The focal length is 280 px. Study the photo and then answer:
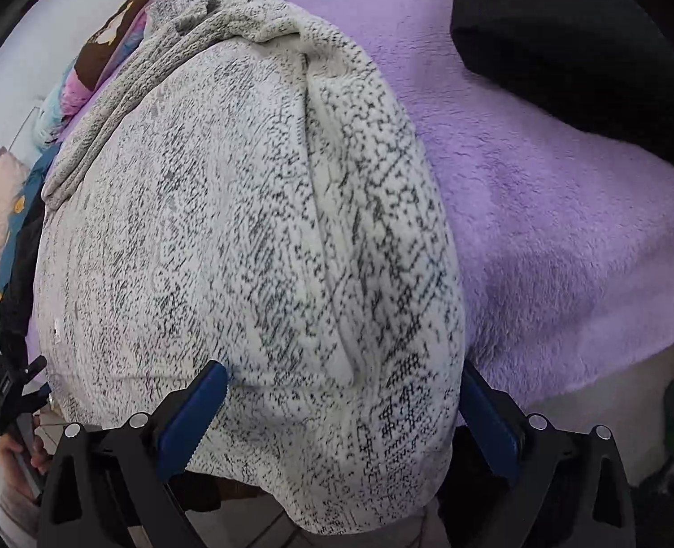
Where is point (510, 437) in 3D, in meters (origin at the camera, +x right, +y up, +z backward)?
(0.053, -0.049, -0.061)

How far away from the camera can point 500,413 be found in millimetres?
73

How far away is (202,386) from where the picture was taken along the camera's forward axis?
95mm

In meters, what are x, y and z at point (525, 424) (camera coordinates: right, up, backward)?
(0.062, -0.048, -0.064)

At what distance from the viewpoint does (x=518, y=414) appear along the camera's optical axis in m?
0.070

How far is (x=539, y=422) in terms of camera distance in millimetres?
63

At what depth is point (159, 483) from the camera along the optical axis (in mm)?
43

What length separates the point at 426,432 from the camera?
0.296 feet

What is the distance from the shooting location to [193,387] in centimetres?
9.2

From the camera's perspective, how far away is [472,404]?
3.59 inches

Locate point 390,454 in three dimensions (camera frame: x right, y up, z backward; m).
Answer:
(0.022, -0.073, -0.093)

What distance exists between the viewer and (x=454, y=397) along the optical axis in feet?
0.292
